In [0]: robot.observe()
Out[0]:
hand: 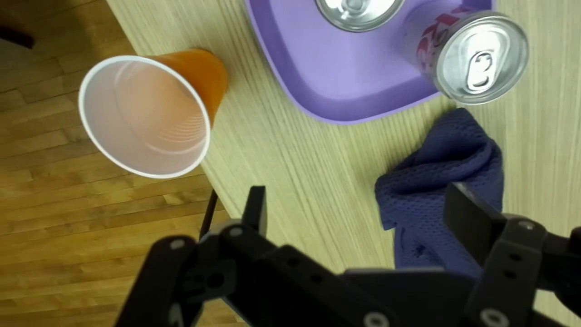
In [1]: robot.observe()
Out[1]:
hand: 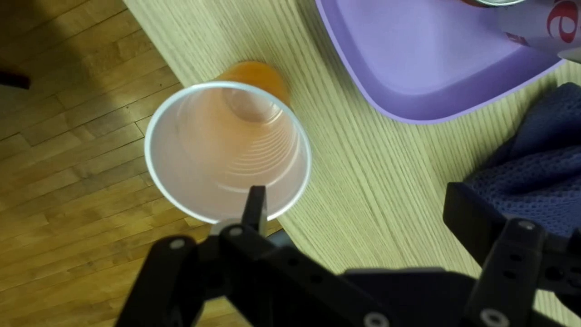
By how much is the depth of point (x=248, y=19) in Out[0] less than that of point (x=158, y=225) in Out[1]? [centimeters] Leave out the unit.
102.9
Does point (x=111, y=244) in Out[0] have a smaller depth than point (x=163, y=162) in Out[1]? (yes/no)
No
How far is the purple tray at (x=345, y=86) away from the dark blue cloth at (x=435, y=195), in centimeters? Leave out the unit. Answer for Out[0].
13.3
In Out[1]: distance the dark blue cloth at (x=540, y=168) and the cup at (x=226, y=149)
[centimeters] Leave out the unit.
25.8
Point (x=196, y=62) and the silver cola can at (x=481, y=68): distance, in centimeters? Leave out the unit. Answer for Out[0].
20.3
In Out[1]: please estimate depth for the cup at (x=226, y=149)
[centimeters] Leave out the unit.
25.6
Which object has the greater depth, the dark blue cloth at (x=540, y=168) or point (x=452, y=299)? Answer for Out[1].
dark blue cloth at (x=540, y=168)
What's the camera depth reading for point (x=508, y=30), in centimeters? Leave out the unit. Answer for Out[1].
23.7
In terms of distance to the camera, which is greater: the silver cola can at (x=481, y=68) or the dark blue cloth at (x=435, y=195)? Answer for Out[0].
dark blue cloth
